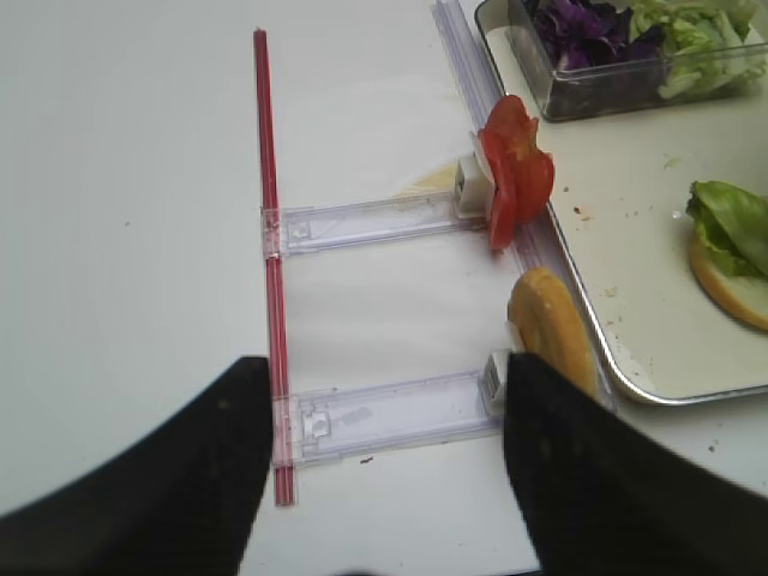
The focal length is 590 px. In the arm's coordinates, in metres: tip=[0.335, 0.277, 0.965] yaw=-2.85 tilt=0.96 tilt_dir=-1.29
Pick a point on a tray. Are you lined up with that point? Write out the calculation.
Tray: at (673, 348)
Going straight down, the gripper lands at: (380, 536)
Offset right in the image ≈ 0.155 m
Offset up in the image ≈ 0.088 m
Image right, in the arm's axes = (cos(yaw), sin(yaw)) = (cos(-2.85), sin(-2.85)) = (-0.958, -0.287)
Image up, in the arm's axes = (-sin(yaw), cos(yaw)) = (0.287, -0.958)
Move = offset right × image right + offset up × image up = 0.155 × (-0.958, -0.287) + 0.088 × (0.287, -0.958) = (-0.123, -0.129) m
Goal = tip + move = (0.335, 0.277) + (-0.123, -0.129) = (0.212, 0.148) m
Length of the move = √((-0.123)² + (-0.129)²) = 0.178 m
Lined up (within 0.02 m)? 0.178 ≥ 0.02, so no
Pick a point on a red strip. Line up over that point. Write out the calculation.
Red strip: at (276, 294)
Going straight down, the gripper lands at: (380, 536)
Offset right in the image ≈ -0.058 m
Offset up in the image ≈ 0.126 m
Image right, in the arm's axes = (cos(yaw), sin(yaw)) = (cos(-2.85), sin(-2.85)) = (-0.958, -0.287)
Image up, in the arm's axes = (-sin(yaw), cos(yaw)) = (0.287, -0.958)
Move = offset right × image right + offset up × image up = -0.058 × (-0.958, -0.287) + 0.126 × (0.287, -0.958) = (0.092, -0.104) m
Goal = tip + move = (0.335, 0.277) + (0.092, -0.104) = (0.427, 0.173) m
Length of the move = √(0.092² + (-0.104)²) = 0.139 m
Lined up before moving (within 0.02 m)? 0.139 ≥ 0.02, so no
